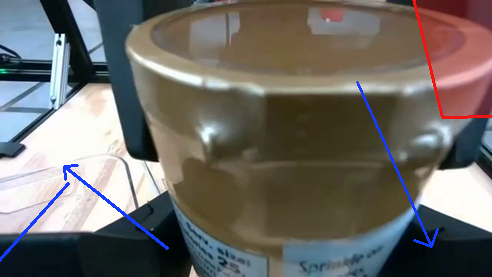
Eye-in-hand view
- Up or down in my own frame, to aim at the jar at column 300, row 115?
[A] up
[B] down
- A
